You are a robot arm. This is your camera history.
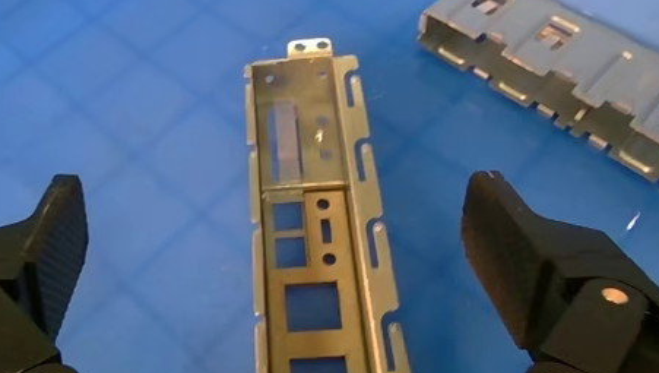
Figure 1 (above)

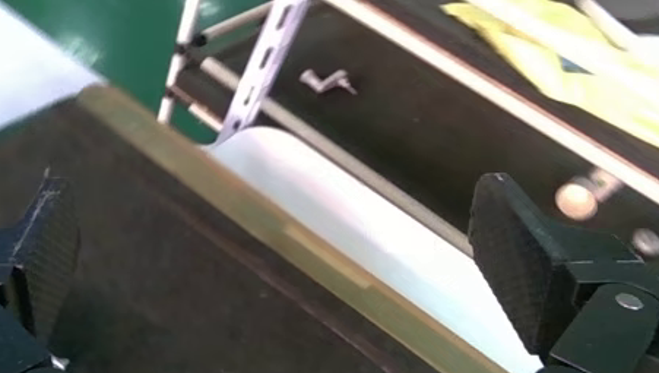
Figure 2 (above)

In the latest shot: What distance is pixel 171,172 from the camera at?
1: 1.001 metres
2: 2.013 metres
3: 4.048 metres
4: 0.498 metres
4: 0.498 metres
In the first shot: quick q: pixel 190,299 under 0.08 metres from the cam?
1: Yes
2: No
2: No
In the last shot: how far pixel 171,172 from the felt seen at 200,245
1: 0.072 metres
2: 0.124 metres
1: 0.072 metres
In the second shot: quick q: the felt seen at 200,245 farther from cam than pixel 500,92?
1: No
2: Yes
1: No
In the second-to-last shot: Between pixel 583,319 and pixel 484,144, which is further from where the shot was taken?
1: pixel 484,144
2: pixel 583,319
1: pixel 484,144
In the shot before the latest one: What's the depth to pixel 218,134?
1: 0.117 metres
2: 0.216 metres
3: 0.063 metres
2: 0.216 metres
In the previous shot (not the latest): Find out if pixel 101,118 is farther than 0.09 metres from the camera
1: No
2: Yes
2: Yes
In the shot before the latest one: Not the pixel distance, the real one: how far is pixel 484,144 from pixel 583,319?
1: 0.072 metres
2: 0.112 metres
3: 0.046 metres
2: 0.112 metres
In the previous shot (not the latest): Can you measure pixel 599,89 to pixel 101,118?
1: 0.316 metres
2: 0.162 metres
2: 0.162 metres
